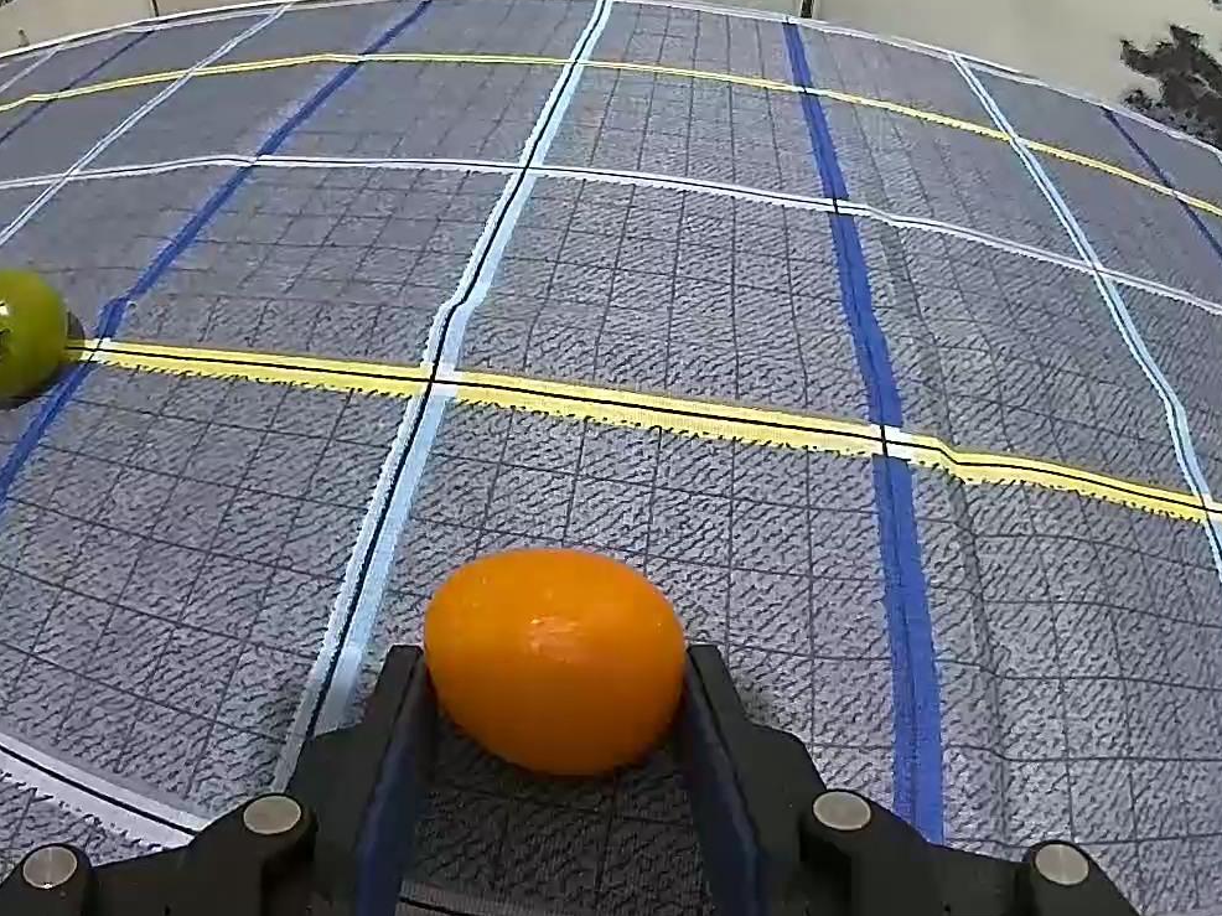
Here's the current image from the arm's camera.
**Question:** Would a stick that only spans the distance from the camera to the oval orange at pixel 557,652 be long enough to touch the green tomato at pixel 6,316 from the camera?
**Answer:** no

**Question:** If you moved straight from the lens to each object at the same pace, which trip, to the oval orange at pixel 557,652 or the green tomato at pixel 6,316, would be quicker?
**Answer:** the oval orange

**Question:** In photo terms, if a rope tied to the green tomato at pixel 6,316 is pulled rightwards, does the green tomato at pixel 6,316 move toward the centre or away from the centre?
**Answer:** toward the centre

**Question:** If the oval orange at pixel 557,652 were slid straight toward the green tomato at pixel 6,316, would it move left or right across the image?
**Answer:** left

